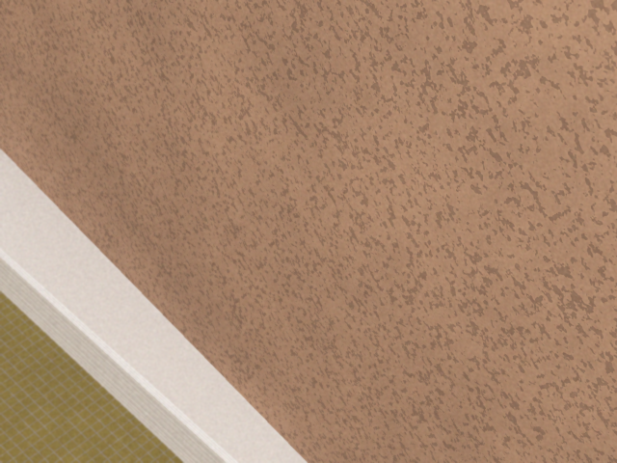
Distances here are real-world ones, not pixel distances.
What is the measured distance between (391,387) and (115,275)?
167 millimetres

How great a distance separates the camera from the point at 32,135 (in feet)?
1.479

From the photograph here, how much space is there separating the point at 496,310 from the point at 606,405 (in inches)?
1.23

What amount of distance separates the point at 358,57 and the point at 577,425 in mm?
91

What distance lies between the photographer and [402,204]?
0.851 feet

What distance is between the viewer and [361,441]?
336 millimetres

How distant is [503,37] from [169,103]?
0.148 metres

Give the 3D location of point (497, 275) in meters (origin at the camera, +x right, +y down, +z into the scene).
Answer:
(0.040, 0.009, 0.242)

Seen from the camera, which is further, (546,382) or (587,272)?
(546,382)

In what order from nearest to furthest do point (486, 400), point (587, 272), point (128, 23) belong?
point (587, 272) → point (486, 400) → point (128, 23)

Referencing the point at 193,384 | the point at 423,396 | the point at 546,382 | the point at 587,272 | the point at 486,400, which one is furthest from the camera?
the point at 193,384

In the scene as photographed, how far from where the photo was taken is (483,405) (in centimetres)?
27.1

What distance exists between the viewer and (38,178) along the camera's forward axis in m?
0.471

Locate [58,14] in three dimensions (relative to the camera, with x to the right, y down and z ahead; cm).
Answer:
(-8.0, -7.0, 37.2)

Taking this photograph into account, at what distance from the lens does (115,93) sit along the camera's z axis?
14.31 inches

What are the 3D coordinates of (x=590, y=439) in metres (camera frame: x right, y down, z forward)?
(0.059, 0.044, 0.243)

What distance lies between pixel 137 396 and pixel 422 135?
20.8 centimetres

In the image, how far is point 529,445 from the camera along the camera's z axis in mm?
263

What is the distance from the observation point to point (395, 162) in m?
0.254

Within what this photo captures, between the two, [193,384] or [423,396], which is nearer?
[423,396]

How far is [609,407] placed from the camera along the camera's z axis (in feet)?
0.761

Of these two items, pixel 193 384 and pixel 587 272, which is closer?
pixel 587 272
